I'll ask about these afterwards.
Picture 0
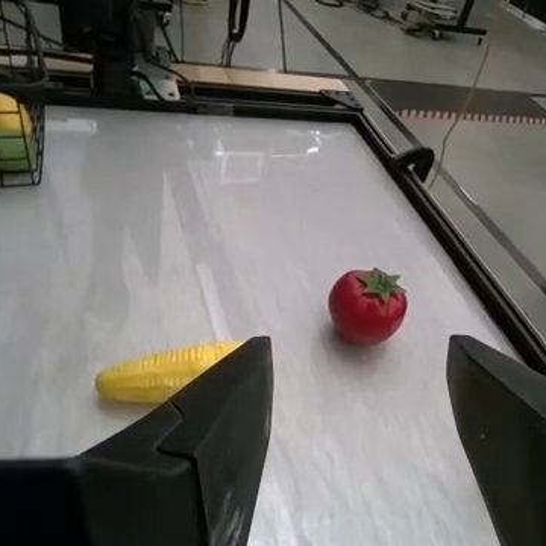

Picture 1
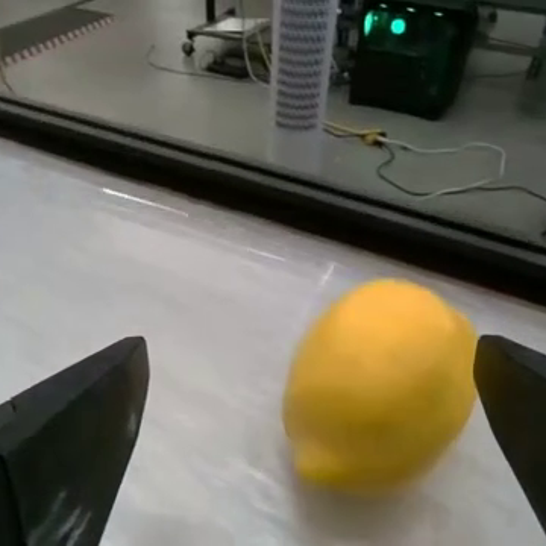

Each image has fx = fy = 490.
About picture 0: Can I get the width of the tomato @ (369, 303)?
2.7 in
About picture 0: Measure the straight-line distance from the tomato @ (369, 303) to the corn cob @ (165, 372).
Best guess: 7.0 in.
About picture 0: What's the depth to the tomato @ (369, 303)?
Roughly 17.0 in from the viewpoint.
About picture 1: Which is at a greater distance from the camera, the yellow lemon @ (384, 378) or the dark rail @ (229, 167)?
That would be the dark rail.
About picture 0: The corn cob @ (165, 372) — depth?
Roughly 13.9 in from the viewpoint.
